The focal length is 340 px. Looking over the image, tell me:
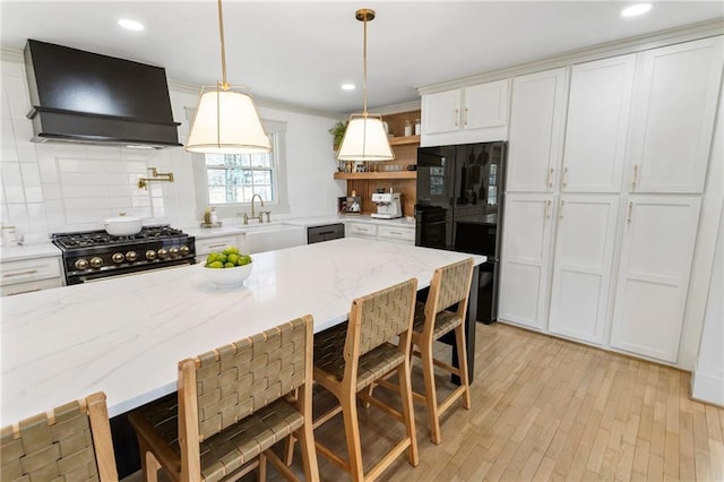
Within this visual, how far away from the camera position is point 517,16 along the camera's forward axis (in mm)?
2062

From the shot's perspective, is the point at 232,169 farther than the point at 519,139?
Yes

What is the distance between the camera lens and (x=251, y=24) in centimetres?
214

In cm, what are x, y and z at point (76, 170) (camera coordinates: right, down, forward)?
(-234, -58, 280)

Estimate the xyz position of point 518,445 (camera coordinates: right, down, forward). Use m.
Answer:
(0.82, 1.07, 1.79)

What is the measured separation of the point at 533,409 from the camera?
208 cm

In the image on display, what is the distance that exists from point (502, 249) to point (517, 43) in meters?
1.68

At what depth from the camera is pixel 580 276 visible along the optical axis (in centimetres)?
281

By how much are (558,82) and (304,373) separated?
116 inches

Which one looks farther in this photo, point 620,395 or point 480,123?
point 480,123

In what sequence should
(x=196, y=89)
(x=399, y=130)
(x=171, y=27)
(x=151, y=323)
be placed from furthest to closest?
(x=399, y=130) → (x=196, y=89) → (x=171, y=27) → (x=151, y=323)

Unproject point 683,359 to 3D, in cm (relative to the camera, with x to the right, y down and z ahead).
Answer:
(232, 85, 246)

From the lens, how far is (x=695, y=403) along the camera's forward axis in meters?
2.14

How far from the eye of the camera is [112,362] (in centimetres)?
95

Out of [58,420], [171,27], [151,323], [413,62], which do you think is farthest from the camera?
[413,62]

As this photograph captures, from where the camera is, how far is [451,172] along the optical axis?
3.28 meters

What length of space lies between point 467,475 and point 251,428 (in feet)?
3.62

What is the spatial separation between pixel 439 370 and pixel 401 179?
2715 millimetres

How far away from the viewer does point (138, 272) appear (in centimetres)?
267

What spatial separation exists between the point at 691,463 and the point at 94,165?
14.5ft

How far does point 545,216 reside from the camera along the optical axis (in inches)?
115

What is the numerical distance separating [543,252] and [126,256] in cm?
338
